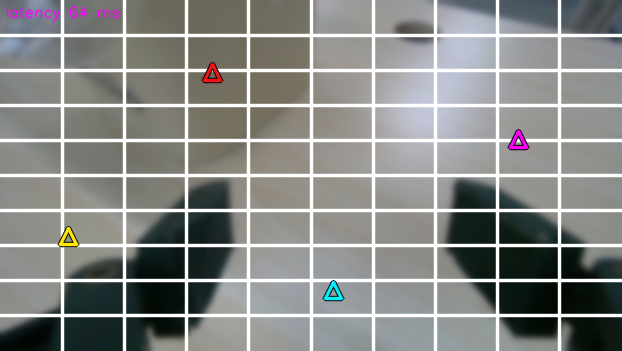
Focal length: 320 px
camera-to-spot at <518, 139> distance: 239 millimetres
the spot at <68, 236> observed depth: 188 millimetres
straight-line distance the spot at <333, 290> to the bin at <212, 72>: 137 millimetres
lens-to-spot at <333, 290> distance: 169 millimetres
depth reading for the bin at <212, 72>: 178 millimetres
